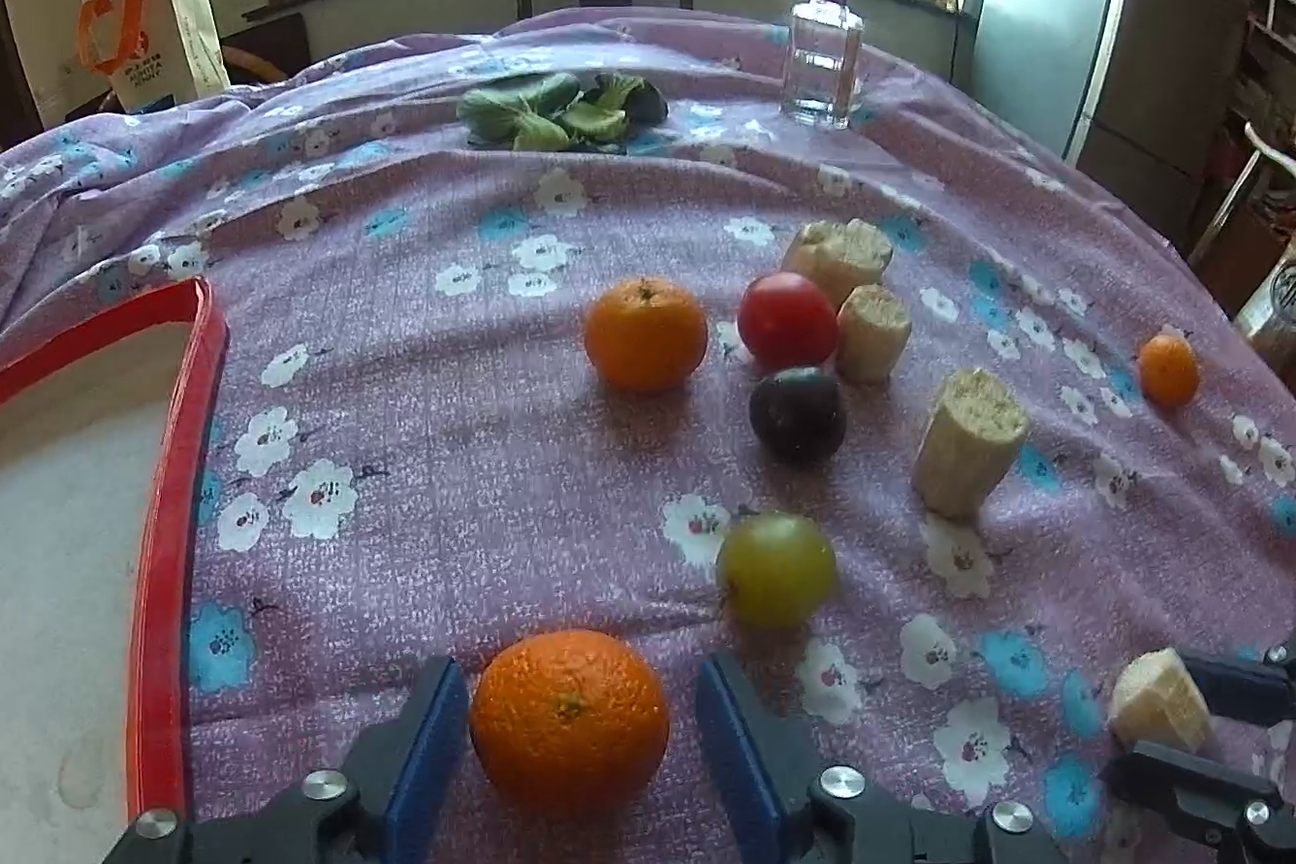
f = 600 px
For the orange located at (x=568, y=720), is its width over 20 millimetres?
yes

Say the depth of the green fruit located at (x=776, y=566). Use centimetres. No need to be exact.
12 centimetres

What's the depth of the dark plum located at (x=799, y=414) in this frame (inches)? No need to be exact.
6 inches

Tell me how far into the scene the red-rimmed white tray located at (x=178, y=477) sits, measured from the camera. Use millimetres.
138 millimetres

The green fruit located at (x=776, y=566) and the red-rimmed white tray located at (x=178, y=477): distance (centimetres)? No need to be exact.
15 centimetres

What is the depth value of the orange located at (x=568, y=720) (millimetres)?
96 millimetres

